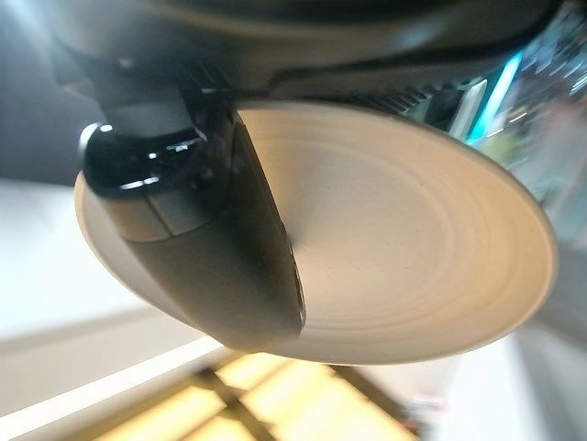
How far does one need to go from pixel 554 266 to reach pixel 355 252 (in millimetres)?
75

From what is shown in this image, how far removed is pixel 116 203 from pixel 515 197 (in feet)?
0.41

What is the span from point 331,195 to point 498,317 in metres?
0.09

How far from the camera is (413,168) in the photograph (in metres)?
0.09

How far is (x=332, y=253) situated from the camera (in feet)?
0.46

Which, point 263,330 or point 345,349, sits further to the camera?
point 345,349

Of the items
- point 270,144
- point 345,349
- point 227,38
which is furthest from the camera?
point 345,349

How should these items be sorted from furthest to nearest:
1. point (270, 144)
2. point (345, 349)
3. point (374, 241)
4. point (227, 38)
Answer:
1. point (345, 349)
2. point (374, 241)
3. point (270, 144)
4. point (227, 38)

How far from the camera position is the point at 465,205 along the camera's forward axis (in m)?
0.10

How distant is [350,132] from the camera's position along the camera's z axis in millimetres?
76

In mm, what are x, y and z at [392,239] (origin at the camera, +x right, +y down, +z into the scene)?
(44, 4, 124)

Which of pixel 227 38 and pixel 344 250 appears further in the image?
pixel 344 250

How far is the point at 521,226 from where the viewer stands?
0.336 feet

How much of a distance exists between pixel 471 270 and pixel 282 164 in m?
0.09

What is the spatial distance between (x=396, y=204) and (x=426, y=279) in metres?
0.05

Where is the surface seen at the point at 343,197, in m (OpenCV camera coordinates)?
(0.020, -0.013, 0.111)

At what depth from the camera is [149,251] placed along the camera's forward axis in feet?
0.23

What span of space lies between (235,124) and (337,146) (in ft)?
0.11

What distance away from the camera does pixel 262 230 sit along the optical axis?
0.221 ft

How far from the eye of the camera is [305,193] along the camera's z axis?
0.351 ft

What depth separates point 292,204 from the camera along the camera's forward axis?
11.2 centimetres

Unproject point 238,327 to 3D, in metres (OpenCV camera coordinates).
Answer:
(-0.017, 0.031, 0.087)
